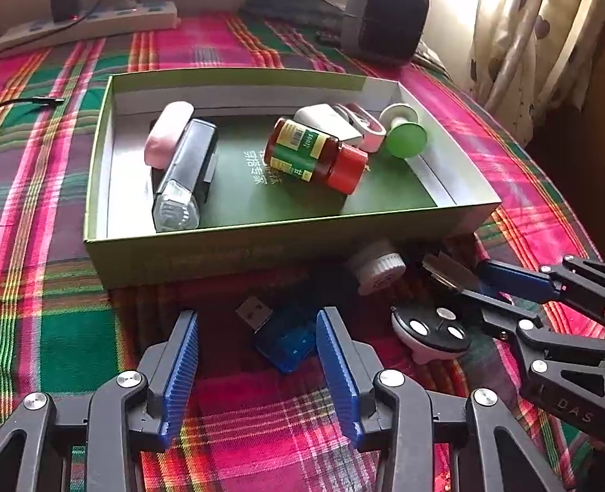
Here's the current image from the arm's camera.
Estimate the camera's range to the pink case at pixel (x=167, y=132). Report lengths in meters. 0.160m
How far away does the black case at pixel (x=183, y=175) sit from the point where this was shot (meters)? 0.139m
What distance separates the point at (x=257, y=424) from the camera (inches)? 4.5in
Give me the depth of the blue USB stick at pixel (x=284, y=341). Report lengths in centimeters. 12.5cm
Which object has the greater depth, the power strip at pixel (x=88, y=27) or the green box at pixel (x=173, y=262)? The power strip
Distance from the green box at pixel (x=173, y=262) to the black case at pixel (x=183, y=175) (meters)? 0.042m
